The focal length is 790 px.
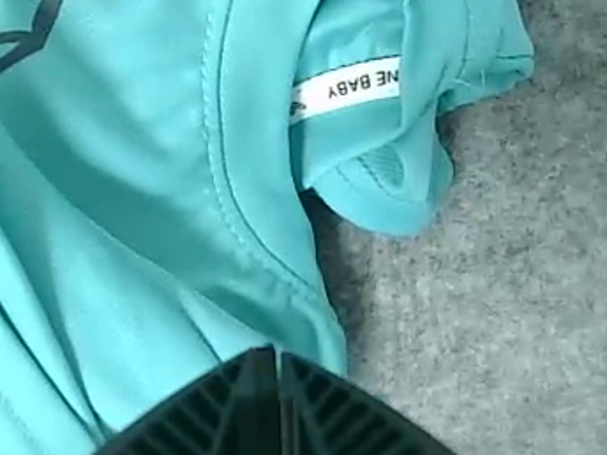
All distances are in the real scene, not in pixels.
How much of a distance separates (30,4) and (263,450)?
114mm

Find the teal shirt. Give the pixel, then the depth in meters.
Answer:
[168,127], 0.190 meters

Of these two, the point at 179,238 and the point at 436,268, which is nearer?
the point at 179,238

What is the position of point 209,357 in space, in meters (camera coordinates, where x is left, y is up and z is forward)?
(0.022, -0.031, 0.190)

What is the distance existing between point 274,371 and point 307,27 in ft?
0.328

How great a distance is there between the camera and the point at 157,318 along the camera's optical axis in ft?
0.604

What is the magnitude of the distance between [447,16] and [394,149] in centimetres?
3.4

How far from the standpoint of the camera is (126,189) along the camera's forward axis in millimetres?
189

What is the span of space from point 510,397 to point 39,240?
0.139 metres

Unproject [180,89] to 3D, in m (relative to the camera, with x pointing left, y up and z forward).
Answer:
(0.029, 0.033, 0.189)

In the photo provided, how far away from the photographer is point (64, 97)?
17.8 cm

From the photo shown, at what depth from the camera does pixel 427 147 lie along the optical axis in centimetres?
20.0

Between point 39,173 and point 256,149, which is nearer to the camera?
point 39,173

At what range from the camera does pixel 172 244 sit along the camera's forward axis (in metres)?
0.197

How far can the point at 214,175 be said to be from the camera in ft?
0.650

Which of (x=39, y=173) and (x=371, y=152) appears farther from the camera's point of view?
(x=371, y=152)

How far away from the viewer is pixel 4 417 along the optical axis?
17.9 cm

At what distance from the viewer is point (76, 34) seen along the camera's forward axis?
0.180m
